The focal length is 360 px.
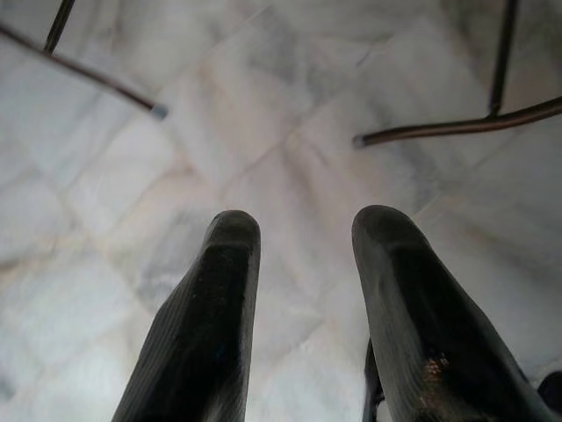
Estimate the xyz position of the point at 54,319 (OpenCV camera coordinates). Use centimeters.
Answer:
(-45.4, 21.1, 73.5)

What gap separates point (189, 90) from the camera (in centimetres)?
80.1

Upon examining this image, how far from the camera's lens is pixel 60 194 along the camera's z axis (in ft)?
2.610

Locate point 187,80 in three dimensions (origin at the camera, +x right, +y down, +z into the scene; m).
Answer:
(-0.209, -0.294, 0.807)

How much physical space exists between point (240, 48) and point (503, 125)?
552 mm

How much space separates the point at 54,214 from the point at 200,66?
45.2 cm

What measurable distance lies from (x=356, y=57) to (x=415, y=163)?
0.275 metres

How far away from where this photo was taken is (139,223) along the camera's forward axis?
74.6cm

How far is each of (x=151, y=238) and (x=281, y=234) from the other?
26.3cm

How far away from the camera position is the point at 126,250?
73.9cm

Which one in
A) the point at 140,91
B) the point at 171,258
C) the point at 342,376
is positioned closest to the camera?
the point at 342,376

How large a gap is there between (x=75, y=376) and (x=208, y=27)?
0.778 metres

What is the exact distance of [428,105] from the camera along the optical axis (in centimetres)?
76.9

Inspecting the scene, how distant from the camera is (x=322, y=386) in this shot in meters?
0.635

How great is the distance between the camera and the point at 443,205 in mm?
688

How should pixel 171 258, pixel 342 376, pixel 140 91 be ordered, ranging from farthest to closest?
pixel 140 91 > pixel 171 258 > pixel 342 376

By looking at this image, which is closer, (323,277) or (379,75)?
(323,277)

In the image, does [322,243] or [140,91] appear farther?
[140,91]

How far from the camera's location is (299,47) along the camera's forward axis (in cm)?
80.5

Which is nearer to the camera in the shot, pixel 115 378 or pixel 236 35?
pixel 115 378

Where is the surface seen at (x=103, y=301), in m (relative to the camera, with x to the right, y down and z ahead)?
(-0.352, 0.173, 0.723)

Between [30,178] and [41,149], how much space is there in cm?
6.7

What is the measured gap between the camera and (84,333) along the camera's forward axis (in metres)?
0.717
